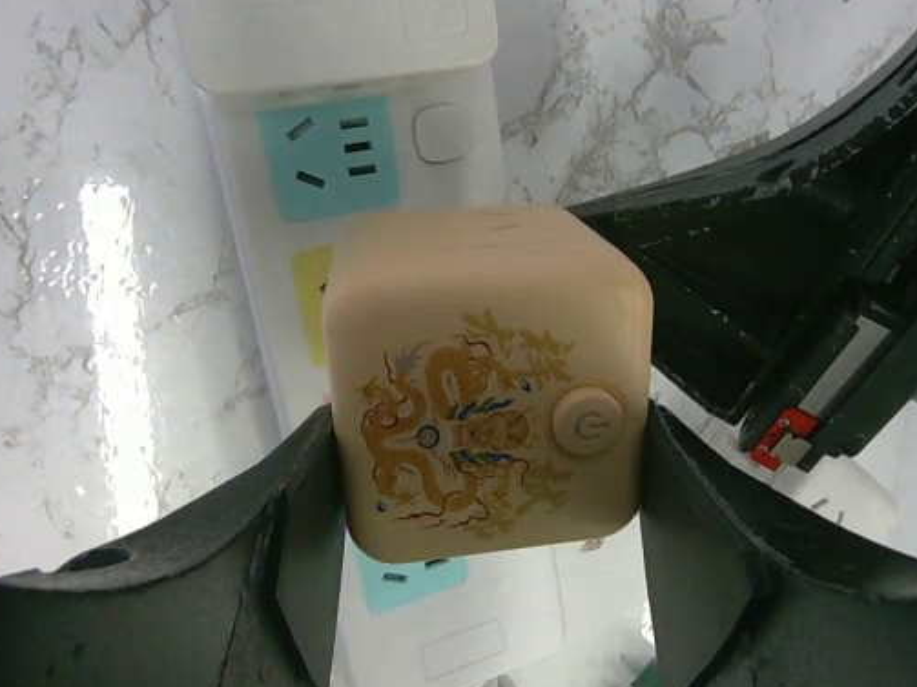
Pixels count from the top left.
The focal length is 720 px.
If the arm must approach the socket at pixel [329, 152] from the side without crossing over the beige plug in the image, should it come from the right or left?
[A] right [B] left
[B]
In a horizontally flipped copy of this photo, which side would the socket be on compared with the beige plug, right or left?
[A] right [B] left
[A]
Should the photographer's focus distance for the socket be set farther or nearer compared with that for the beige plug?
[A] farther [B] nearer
[A]
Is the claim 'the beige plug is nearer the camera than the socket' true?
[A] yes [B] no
[A]
